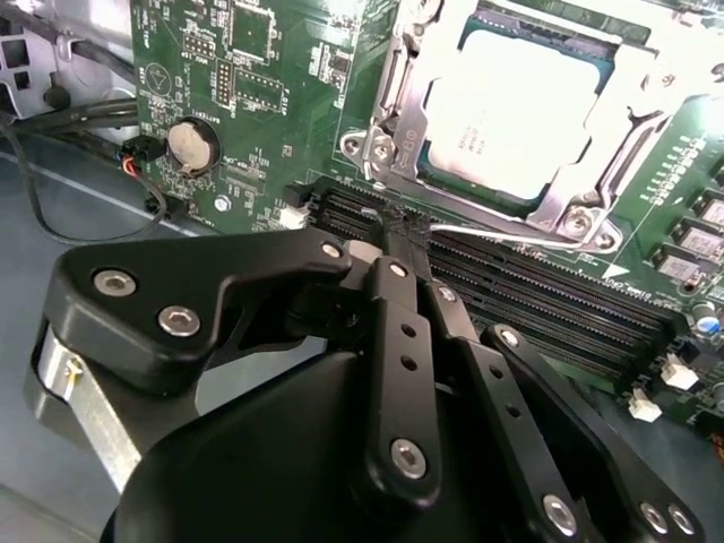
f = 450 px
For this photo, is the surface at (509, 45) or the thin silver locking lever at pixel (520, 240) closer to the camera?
The surface at (509, 45).
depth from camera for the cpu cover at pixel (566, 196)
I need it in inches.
5.6 in.
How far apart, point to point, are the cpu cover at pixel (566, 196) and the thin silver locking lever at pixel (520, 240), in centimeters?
2.4 cm.
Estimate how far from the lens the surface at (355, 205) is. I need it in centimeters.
17.3 cm.
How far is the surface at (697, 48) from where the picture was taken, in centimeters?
11.5 cm.
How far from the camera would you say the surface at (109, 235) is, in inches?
7.7 in.
